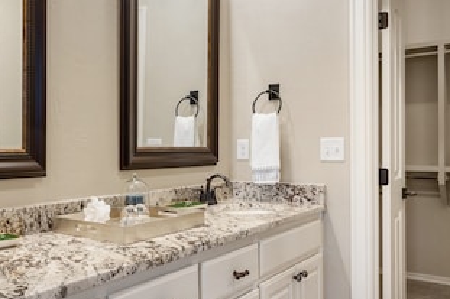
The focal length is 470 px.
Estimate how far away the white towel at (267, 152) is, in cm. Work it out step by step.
Endpoints: (264, 112), (266, 183)
Actual size ≈ 37.5 cm
Size in the image = sqrt((266 - 264)^2 + (183 - 112)^2) = 71 px
Depth = focal length * actual size / size in the image = 470 * 37.5 / 71 = 248.2 cm
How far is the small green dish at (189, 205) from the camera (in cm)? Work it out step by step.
Endpoints: (168, 205), (206, 204)
Actual size ≈ 17.9 cm
Size in the image = sqrt((206 - 168)^2 + (205 - 204)^2) = 38 px
Depth = focal length * actual size / size in the image = 470 * 17.9 / 38 = 221.4 cm
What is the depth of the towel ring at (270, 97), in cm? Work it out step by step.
Endpoints: (252, 102), (282, 102)
Actual size ≈ 16.7 cm
Size in the image = 282 - 252 = 30 px
Depth = focal length * actual size / size in the image = 470 * 16.7 / 30 = 261.6 cm
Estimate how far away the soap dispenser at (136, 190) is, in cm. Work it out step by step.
Endpoints: (136, 174), (136, 206)
Actual size ≈ 14.0 cm
Size in the image = 206 - 174 = 32 px
Depth = focal length * actual size / size in the image = 470 * 14.0 / 32 = 205.6 cm
